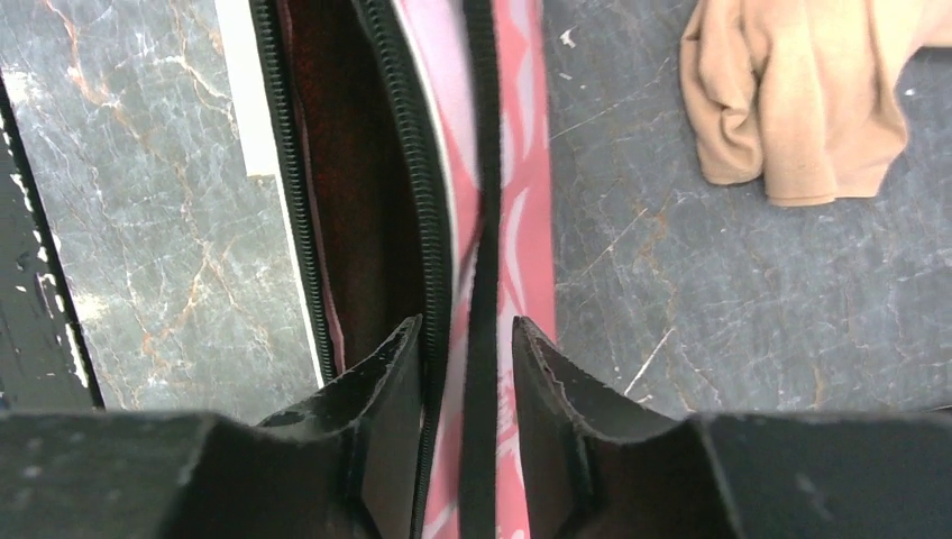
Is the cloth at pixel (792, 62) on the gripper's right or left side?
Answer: right
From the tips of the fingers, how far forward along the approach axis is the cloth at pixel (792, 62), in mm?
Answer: 181
